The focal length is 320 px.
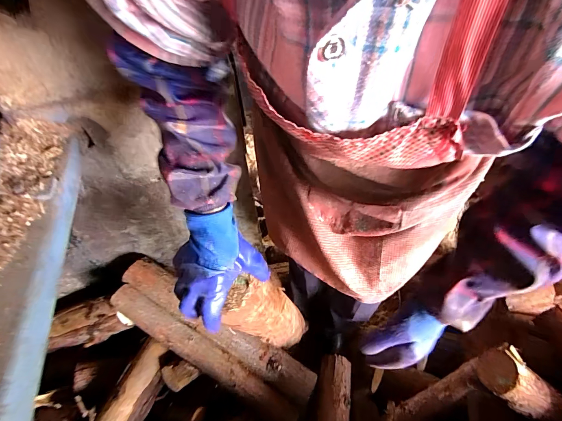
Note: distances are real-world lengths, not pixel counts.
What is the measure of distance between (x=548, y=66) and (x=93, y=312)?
102.7 centimetres

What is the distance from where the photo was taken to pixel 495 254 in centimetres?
32.4

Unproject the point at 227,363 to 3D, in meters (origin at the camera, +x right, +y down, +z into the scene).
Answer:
(-0.129, 0.377, 0.777)

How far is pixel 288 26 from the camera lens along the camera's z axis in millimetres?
169

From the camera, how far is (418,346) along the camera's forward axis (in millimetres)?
407

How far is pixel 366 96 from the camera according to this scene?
7.84 inches

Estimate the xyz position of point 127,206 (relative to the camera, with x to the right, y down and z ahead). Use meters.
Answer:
(-0.373, -0.009, 0.796)

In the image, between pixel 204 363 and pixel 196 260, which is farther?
pixel 204 363

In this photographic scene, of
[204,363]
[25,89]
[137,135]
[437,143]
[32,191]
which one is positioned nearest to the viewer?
[437,143]

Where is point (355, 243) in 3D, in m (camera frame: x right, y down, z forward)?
(0.157, 0.070, 0.661)

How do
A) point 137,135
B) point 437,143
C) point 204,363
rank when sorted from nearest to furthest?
point 437,143 → point 137,135 → point 204,363

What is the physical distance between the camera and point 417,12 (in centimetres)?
15.1

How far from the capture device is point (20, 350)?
13.62 inches

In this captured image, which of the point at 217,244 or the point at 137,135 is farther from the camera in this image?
the point at 137,135

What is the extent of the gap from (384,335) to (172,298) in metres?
0.610

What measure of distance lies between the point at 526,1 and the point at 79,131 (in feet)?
2.206

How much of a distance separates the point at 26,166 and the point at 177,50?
0.433m

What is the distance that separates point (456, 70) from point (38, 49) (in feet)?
1.964

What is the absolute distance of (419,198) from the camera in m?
0.469

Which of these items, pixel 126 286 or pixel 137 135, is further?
pixel 126 286

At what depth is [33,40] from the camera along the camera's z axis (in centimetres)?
50.0

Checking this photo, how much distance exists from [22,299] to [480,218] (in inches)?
20.92

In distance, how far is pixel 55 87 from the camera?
553 mm
